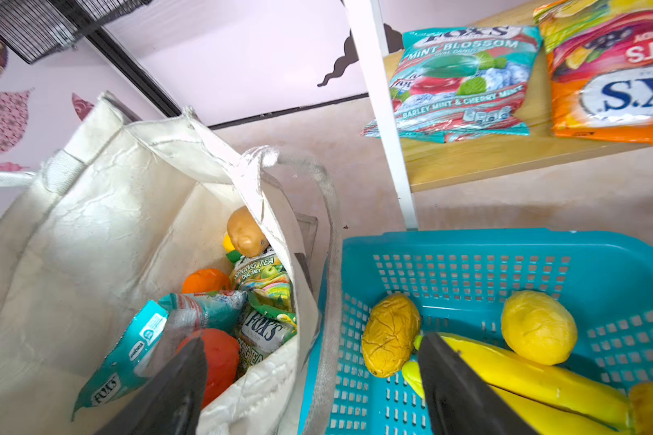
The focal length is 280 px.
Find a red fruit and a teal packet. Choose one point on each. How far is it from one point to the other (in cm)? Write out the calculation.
Red fruit: at (221, 345), depth ≈ 27.9 cm
Teal packet: at (114, 381), depth ≈ 26.2 cm
Difference in the image plane ≈ 9.8 cm
Depth difference = 27.9 - 26.2 = 1.7 cm
Straight-line distance = sqrt(difference in the image plane^2 + depth difference^2) = sqrt(9.8^2 + 1.7^2) = 9.9 cm
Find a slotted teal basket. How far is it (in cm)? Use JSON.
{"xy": [373, 415], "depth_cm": 29.3}
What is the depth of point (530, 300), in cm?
24.4
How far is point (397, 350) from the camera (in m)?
0.274
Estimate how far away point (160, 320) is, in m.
0.257
